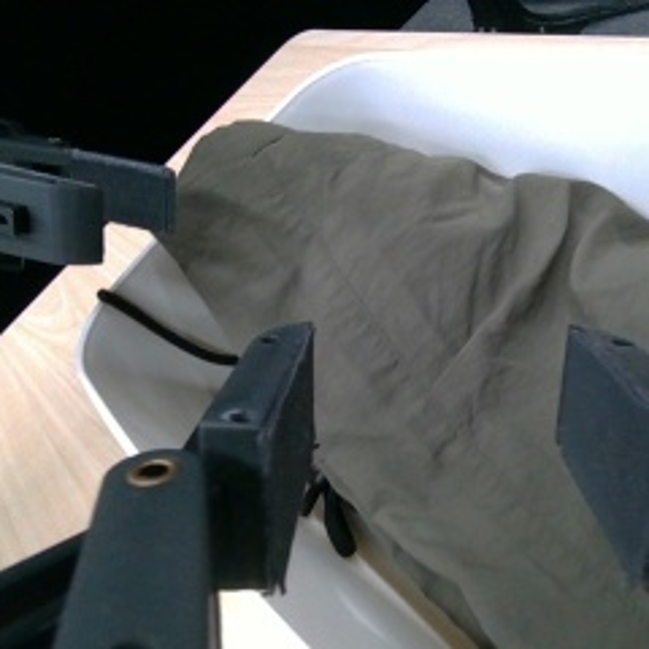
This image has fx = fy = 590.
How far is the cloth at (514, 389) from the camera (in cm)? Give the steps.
Real size ≈ 16.7 cm
Endpoints: (438, 599), (589, 185)
Apparent size = √((589 − 438)² + (599 − 185)²) = 441 px
Depth = focal length × real size / apparent size = 590 × 16.7 / 441 = 22.3 cm
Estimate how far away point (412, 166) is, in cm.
25.2
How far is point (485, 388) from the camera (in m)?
0.214
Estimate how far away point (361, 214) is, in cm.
23.5
